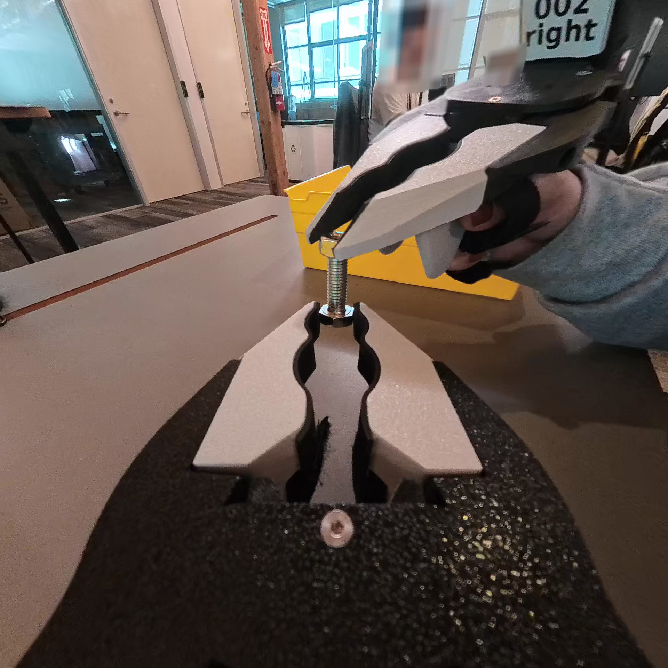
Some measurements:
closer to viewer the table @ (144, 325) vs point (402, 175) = point (402, 175)
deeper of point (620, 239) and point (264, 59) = point (264, 59)
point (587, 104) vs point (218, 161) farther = point (218, 161)
